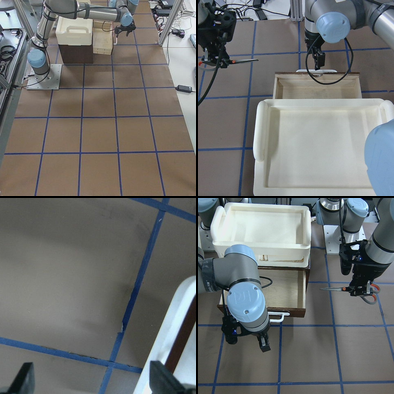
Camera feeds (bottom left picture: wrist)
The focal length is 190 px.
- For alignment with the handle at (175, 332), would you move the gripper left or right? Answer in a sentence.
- Compared with the jaws, the handle at (175, 332) is off to the right.
